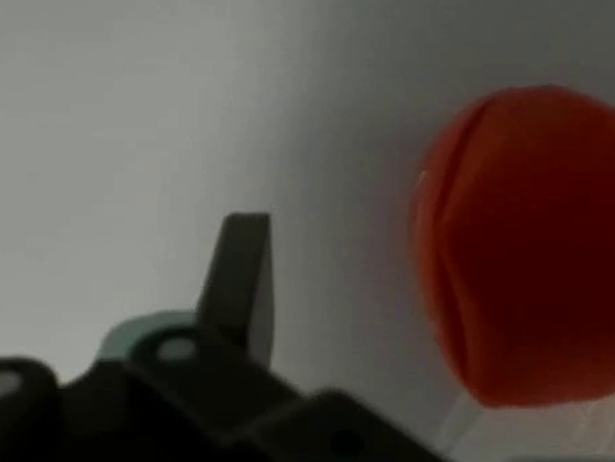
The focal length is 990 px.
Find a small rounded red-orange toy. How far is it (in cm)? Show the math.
Pixel: (553, 231)
Edges: (534, 87), (573, 400)
Size in the image = sqrt((573 - 534)^2 + (400 - 87)^2) = 315 px
Physical size: about 5.7 cm
Depth = focal length * physical size / size in the image = 990 * 5.7 / 315 = 17.9 cm
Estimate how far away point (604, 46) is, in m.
0.207
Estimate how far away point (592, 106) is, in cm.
18.0
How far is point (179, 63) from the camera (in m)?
0.204
